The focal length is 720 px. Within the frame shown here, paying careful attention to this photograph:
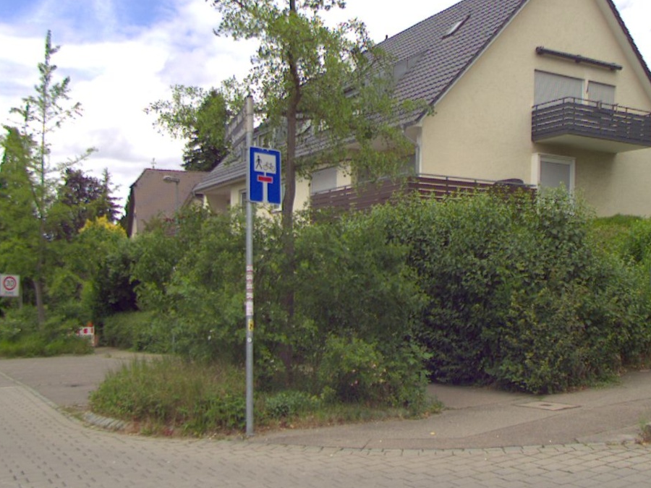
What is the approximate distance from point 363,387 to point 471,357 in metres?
3.17

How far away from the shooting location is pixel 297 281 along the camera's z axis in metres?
9.33

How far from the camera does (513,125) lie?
2340 centimetres

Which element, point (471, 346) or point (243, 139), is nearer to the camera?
point (243, 139)

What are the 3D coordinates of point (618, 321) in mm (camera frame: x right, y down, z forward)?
(4512, 1158, 11137)

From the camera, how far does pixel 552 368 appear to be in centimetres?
1012

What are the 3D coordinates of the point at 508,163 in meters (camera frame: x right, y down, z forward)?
(5.86, -2.46, 23.28)

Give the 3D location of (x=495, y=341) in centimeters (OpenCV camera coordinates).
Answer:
(264, 147, 1119)

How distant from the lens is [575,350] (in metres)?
10.2

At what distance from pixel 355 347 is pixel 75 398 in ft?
17.4

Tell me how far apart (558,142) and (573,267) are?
14504mm

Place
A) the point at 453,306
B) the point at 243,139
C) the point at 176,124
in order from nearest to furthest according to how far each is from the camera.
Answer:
the point at 243,139
the point at 176,124
the point at 453,306

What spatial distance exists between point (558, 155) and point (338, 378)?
681 inches

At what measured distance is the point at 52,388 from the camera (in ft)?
42.8

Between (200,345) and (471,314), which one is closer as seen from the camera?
(200,345)

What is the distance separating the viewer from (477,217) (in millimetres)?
12930

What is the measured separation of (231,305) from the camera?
8672 millimetres

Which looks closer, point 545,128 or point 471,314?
point 471,314

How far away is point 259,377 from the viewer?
28.7 feet

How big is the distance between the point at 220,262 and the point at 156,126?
8.91ft

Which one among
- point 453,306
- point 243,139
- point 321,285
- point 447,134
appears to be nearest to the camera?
point 243,139

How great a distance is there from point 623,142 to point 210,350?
20017 millimetres

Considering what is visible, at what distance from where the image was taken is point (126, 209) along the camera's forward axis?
241 feet
